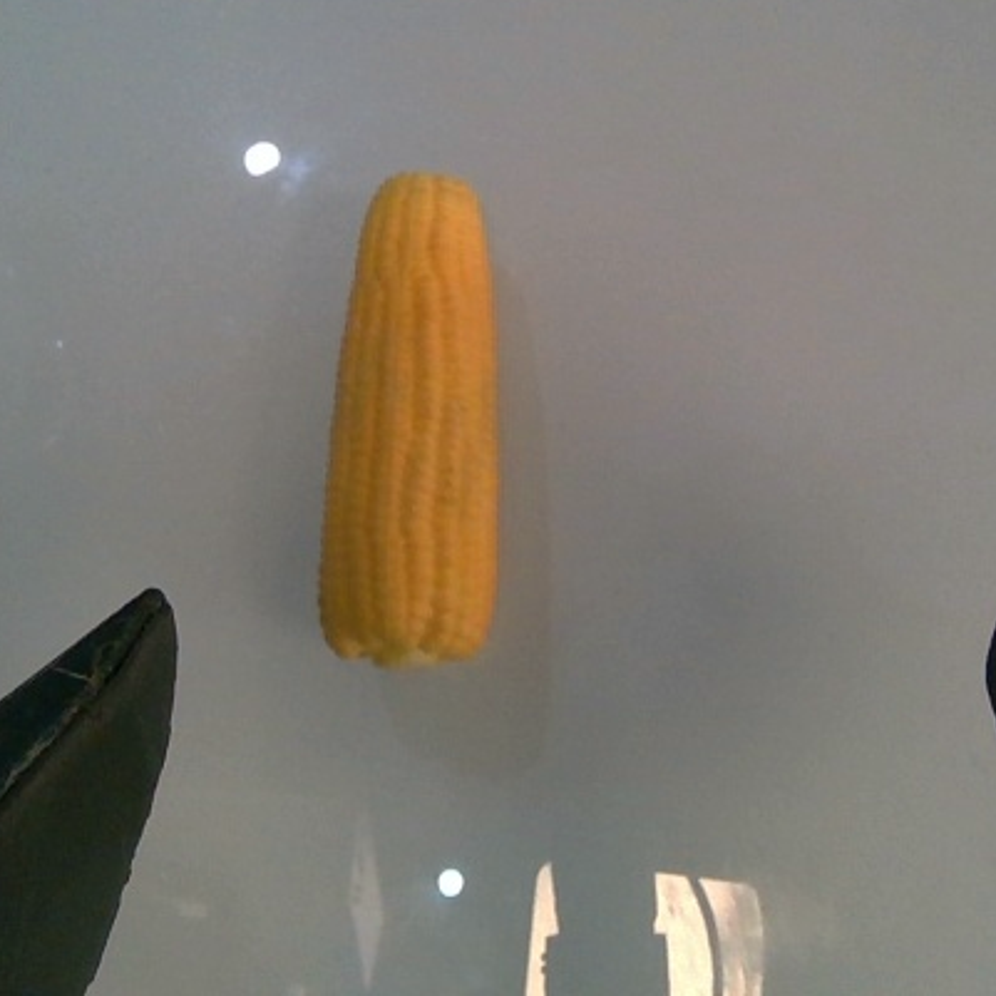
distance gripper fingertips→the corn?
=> roughly 174 millimetres
